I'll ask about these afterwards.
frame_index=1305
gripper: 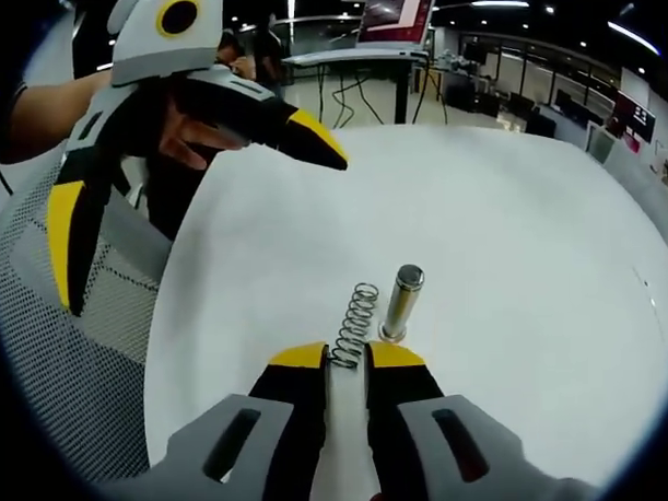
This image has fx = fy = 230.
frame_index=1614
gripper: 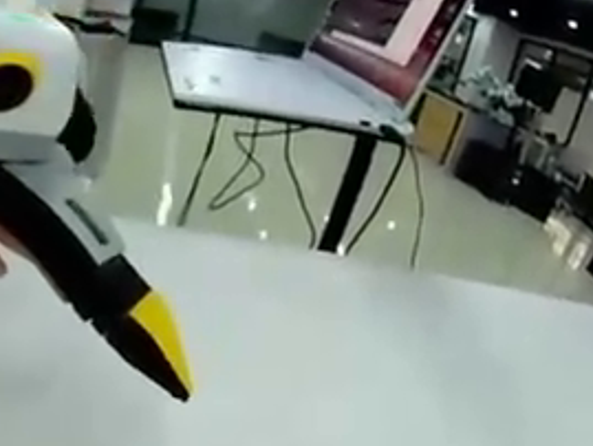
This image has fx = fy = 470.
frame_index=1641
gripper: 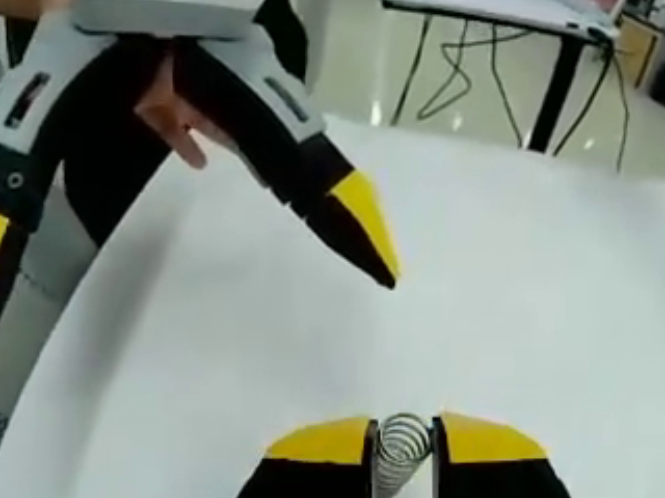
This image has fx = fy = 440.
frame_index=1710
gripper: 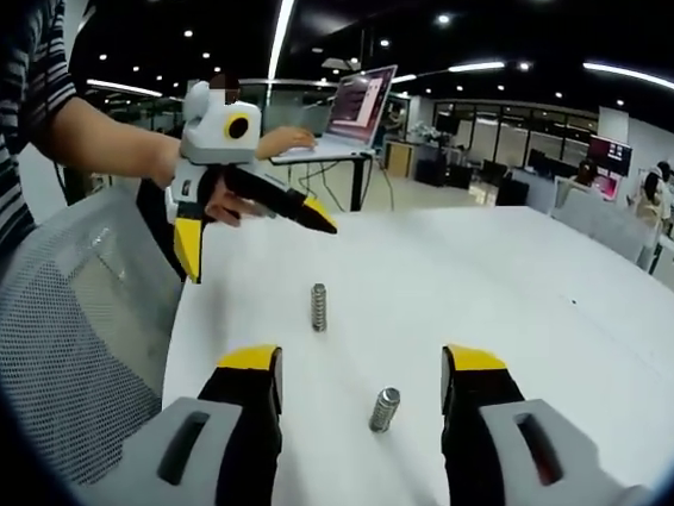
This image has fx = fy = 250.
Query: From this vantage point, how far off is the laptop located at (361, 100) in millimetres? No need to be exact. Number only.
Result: 634
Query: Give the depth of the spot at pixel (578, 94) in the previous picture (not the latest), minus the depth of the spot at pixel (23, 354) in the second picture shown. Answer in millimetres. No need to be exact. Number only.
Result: 2809
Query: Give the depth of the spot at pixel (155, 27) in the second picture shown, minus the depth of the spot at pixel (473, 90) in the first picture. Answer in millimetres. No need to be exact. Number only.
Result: 1746
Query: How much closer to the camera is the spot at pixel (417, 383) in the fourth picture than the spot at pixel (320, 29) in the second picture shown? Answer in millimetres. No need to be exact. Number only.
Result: 536
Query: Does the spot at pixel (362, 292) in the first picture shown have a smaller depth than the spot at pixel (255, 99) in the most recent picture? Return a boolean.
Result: True
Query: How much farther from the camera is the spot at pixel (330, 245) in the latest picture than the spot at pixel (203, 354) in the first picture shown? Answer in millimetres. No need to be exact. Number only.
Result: 341
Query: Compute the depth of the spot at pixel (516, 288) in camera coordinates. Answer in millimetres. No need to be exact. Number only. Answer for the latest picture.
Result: 347
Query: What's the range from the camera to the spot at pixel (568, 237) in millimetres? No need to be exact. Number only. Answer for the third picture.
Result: 323
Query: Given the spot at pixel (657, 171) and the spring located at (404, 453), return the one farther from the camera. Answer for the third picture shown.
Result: spot at pixel (657, 171)
